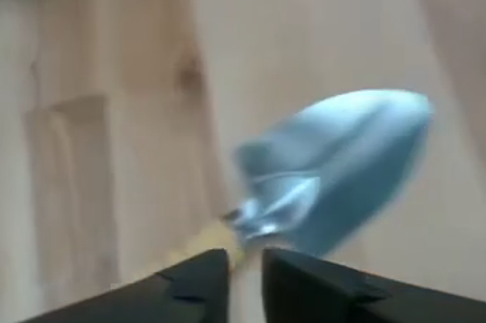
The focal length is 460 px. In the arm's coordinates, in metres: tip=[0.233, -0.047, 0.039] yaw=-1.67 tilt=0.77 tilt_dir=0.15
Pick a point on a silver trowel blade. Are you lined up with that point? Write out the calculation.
Silver trowel blade: at (325, 167)
Going straight down, the gripper lands at: (269, 303)
Offset right in the image: about 0.024 m
Offset up in the image: about 0.046 m
Image right, in the arm's axes = (cos(yaw), sin(yaw)) = (cos(-1.67), sin(-1.67)) = (-0.099, -0.995)
Image up, in the arm's axes = (-sin(yaw), cos(yaw)) = (0.995, -0.099)
Move = offset right * image right + offset up * image up = 0.024 * (-0.099, -0.995) + 0.046 * (0.995, -0.099) = (0.043, -0.028) m
New position = tip + move = (0.233, -0.047) + (0.043, -0.028) = (0.276, -0.075) m
Distance to move = sqrt(0.043^2 + (-0.028)^2) = 0.051 m
Lined up (within 0.02 m)? 0.051 >= 0.02, so no
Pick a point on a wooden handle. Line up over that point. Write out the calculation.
Wooden handle: at (216, 237)
Going straight down, the gripper lands at: (269, 303)
Offset right in the image: about -0.017 m
Offset up in the image: about 0.023 m
Image right, in the arm's axes = (cos(yaw), sin(yaw)) = (cos(-1.67), sin(-1.67)) = (-0.099, -0.995)
Image up, in the arm's axes = (-sin(yaw), cos(yaw)) = (0.995, -0.099)
Move = offset right * image right + offset up * image up = -0.017 * (-0.099, -0.995) + 0.023 * (0.995, -0.099) = (0.025, 0.015) m
New position = tip + move = (0.233, -0.047) + (0.025, 0.015) = (0.258, -0.032) m
Distance to move = sqrt(0.025^2 + 0.015^2) = 0.029 m
Lined up before moving (within 0.02 m)? 0.029 >= 0.02, so no
